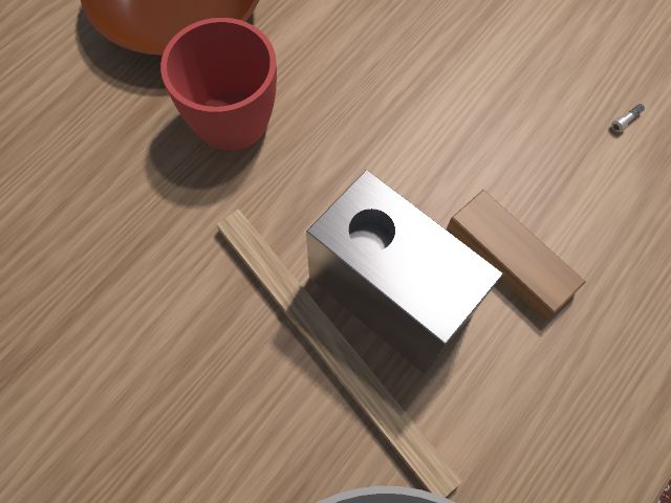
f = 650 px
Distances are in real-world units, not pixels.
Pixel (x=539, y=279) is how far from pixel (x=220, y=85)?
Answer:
8.1 inches
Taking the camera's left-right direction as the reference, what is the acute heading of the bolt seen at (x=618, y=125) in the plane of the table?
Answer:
39 degrees
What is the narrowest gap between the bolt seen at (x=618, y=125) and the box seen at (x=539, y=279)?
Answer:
3.6 inches
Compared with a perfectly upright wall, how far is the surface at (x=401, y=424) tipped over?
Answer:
90 degrees
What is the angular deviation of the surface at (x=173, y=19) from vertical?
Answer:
90 degrees
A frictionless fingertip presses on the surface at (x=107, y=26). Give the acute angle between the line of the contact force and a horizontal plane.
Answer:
40 degrees
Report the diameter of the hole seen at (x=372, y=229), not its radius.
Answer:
0.8 inches
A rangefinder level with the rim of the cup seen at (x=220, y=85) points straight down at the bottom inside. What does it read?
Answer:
1.9 inches
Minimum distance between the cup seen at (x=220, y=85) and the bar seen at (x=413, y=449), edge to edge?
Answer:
1.4 inches
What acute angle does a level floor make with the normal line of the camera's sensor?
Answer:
68 degrees
